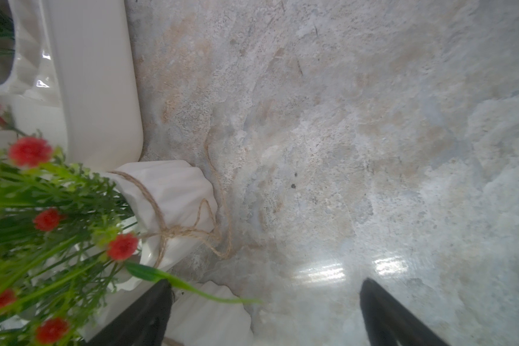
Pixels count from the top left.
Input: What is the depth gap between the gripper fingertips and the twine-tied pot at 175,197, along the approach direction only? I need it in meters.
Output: The twine-tied pot at 175,197 is 0.079 m ahead.
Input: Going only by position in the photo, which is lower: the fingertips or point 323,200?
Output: The fingertips are lower in the photo.
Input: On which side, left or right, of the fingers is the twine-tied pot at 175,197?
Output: The answer is left.
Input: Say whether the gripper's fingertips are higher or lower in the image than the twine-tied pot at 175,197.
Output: The gripper's fingertips are lower in the image.
